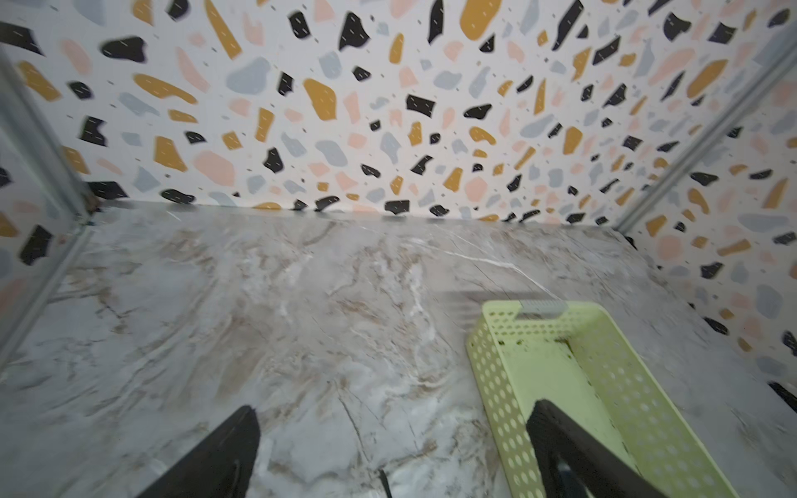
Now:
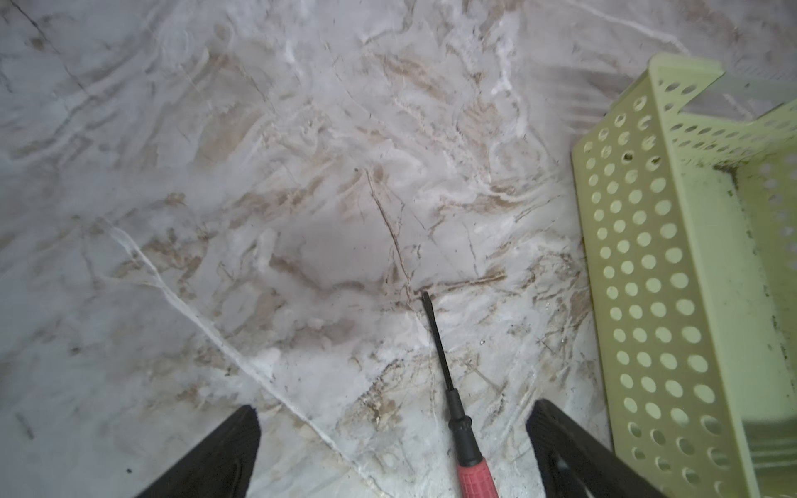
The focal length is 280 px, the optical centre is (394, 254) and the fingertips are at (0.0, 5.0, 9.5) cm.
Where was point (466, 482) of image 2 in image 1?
out of view
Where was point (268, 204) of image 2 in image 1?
[267, 419]
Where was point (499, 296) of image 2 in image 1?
[435, 463]
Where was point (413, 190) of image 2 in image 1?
[367, 390]
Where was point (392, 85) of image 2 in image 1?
[348, 319]
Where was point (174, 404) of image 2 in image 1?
out of view
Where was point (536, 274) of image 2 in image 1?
[458, 440]
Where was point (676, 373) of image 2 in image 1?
[537, 482]
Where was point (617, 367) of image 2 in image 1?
[517, 489]
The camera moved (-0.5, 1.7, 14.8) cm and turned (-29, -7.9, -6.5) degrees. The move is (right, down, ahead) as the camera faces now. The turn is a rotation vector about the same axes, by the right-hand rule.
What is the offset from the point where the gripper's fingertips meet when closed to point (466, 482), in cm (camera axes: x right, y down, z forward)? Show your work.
Same point in image 1: out of view, so can't triangulate
Depth ≈ 17.3 cm
Right of the camera ≈ 4.5 cm
Down from the camera ≈ 13.3 cm
From the fingertips = (right, down, depth) - fingertips = (4.5, 13.3, 17.3) - (0.0, 5.0, 9.5) = (4.5, 8.3, 7.8) cm
If I closed now, would that point be between the fingertips? no
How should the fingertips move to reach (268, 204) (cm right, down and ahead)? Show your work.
Same point in image 1: (267, 419)
Lens distortion: small
Without the rotation = (267, 419) rotated by (29, 7.9, 6.5) degrees = (317, 248)
Disparity in x = 317 - 268 = 49 px
Pixels from centre = 317 - 394 = -77 px
Depth = (focal length · move right - pixels from centre · move ahead) / disparity = (280 · (-0.5) - (-77) · 14.8) / 49 = (-140 - (-1139.6)) / 49 = 999.6 / 49 = 20.4 cm
Right of the camera ≈ -9.2 cm
Down from the camera ≈ -3.4 cm
From the fingertips = (right, down, depth) - fingertips = (-9.2, -3.4, 20.4) - (0.0, 5.0, 9.5) = (-9.2, -8.4, 10.9) cm
If I closed now, would that point be between the fingertips? no
